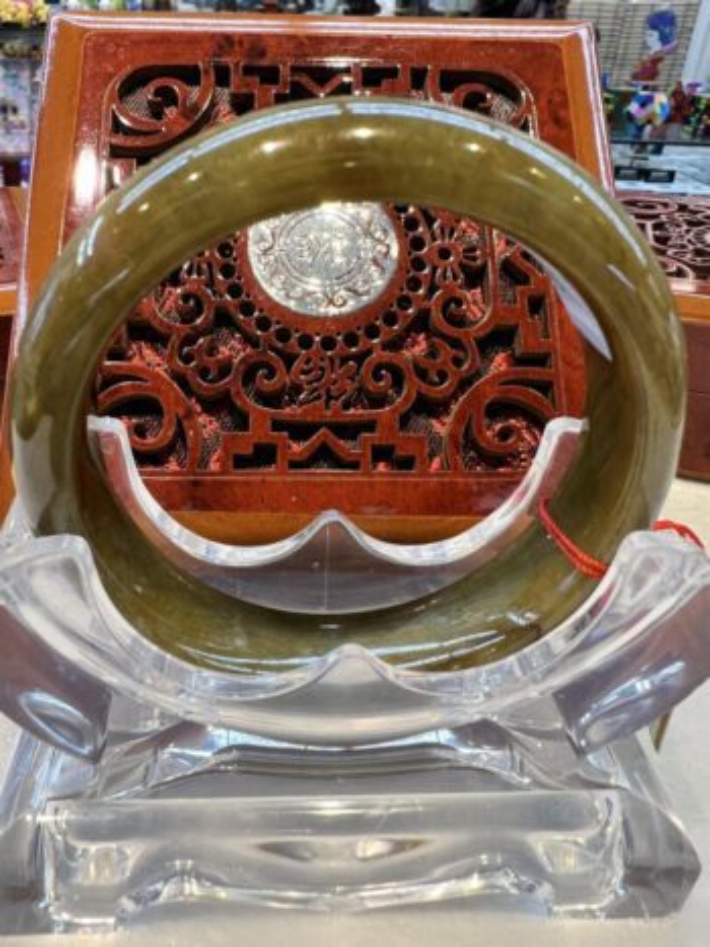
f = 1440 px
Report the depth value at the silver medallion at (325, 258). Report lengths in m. Somewhere near 0.232 meters.
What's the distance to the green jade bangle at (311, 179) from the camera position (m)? Depth: 0.159 meters.
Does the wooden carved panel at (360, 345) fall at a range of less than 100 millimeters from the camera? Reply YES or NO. NO
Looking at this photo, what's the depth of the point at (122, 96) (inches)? Depth: 9.2 inches.
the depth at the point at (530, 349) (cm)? It's about 23.0 centimeters away.
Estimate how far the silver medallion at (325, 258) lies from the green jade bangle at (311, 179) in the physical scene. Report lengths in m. ~0.073 meters
